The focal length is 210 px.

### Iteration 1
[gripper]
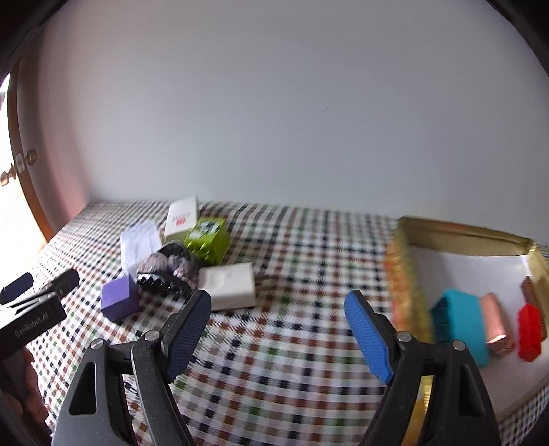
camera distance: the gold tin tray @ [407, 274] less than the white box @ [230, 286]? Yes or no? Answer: Yes.
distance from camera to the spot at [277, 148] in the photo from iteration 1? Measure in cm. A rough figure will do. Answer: Roughly 25 centimetres from the viewpoint.

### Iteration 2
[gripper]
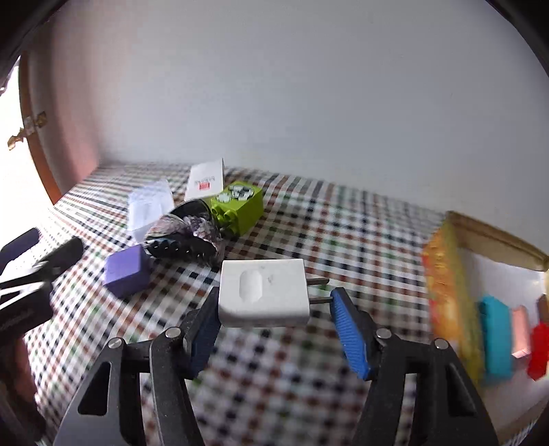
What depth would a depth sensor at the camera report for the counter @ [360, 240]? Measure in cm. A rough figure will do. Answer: It's roughly 19 centimetres from the lens.
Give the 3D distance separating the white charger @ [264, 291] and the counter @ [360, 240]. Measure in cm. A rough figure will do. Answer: I get 12 centimetres.
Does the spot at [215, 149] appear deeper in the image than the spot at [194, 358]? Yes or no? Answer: Yes.
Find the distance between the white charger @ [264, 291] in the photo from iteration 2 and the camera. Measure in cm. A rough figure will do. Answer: 10 centimetres, roughly.
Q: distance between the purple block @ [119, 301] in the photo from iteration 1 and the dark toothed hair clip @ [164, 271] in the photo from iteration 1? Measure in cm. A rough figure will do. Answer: They're about 5 centimetres apart.
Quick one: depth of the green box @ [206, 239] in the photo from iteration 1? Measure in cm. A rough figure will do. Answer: 20 centimetres from the camera.
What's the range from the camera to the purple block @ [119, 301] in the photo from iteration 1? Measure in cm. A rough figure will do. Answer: The purple block @ [119, 301] in the photo from iteration 1 sits about 15 centimetres away.
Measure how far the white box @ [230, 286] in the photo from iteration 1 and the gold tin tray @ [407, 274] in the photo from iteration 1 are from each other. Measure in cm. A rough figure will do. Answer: Somewhere around 14 centimetres.
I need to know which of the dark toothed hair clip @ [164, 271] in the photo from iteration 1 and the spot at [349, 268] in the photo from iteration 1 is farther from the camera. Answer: Probably the spot at [349, 268] in the photo from iteration 1.
